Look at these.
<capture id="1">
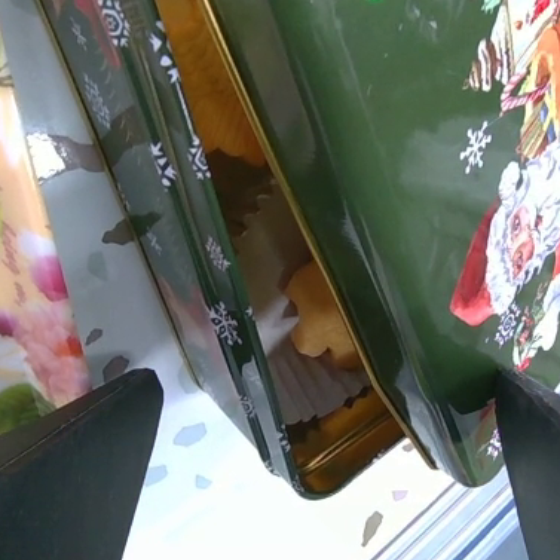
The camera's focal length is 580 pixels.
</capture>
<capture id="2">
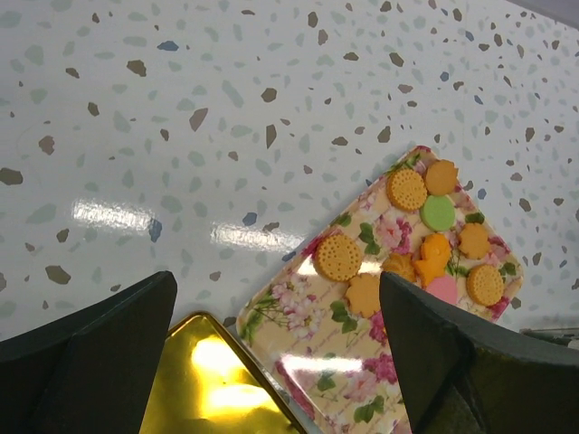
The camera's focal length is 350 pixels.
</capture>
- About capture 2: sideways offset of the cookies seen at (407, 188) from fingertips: Right: 0.134 m
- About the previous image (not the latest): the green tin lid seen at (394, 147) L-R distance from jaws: Right: 0.014 m
